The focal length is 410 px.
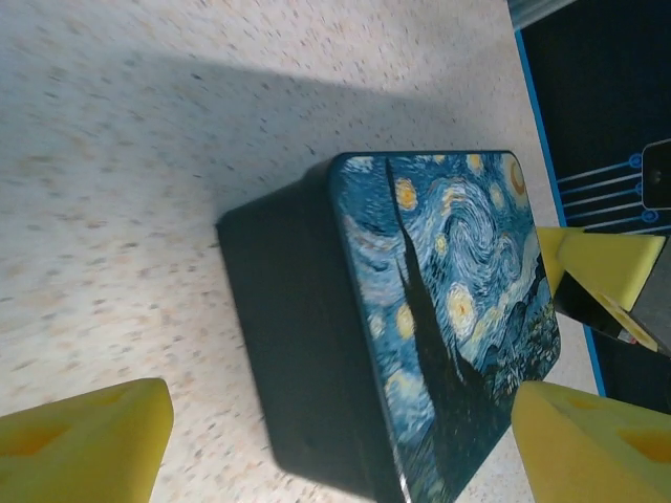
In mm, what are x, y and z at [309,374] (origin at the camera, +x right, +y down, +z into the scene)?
(-9, 46, 150)

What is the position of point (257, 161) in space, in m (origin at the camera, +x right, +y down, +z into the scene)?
(-0.039, -0.044, 0.202)

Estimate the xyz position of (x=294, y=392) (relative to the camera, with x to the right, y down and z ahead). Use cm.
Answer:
(-1.6, 5.5, 15.9)

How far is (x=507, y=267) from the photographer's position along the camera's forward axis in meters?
0.211

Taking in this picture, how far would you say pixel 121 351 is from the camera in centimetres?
14.5

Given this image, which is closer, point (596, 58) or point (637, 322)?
point (637, 322)

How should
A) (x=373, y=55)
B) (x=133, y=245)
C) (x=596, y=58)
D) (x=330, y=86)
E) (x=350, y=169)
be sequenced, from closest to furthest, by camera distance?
(x=350, y=169)
(x=133, y=245)
(x=330, y=86)
(x=373, y=55)
(x=596, y=58)

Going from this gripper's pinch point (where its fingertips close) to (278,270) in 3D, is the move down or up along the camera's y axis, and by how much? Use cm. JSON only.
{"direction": "up", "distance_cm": 2.7}

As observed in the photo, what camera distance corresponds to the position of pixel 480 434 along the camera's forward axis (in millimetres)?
163

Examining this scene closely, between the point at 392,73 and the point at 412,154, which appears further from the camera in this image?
the point at 392,73

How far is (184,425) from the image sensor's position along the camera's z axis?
0.511 feet

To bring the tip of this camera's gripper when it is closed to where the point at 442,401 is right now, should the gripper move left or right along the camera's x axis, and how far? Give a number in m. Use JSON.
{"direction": "right", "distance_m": 0.038}

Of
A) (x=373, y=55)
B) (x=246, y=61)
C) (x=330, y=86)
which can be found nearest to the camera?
(x=246, y=61)

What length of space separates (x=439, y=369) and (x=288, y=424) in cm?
6.6

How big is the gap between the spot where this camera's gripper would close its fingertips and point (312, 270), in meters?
0.054

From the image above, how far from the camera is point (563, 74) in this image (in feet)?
1.873

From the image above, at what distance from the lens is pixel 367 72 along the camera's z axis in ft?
0.928

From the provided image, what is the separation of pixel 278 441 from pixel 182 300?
7.4 centimetres

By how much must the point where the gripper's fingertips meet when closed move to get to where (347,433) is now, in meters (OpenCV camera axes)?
(0.003, 0.029, 0.047)

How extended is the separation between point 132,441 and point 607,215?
25.17 inches

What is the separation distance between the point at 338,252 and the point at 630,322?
145 mm

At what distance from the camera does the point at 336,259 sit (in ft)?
0.424

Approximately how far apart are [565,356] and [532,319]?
306 millimetres

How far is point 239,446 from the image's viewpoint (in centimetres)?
17.0

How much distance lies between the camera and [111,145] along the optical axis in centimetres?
15.4
